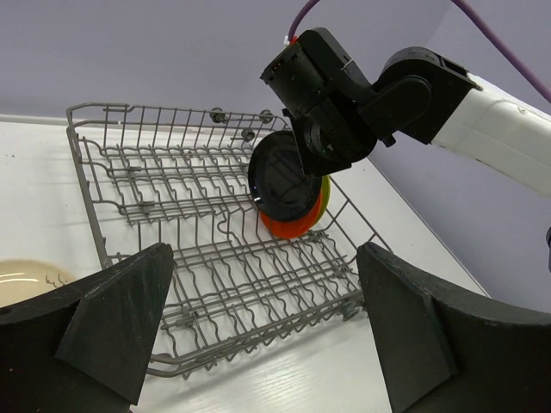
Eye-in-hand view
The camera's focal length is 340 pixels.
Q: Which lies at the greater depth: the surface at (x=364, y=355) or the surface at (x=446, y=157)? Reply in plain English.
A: As for the surface at (x=364, y=355) and the surface at (x=446, y=157), the farther away is the surface at (x=446, y=157).
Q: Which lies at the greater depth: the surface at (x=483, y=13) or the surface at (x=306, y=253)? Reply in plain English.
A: As for the surface at (x=483, y=13) and the surface at (x=306, y=253), the farther away is the surface at (x=483, y=13).
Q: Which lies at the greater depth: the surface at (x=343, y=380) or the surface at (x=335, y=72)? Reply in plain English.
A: As for the surface at (x=343, y=380) and the surface at (x=335, y=72), the farther away is the surface at (x=343, y=380).
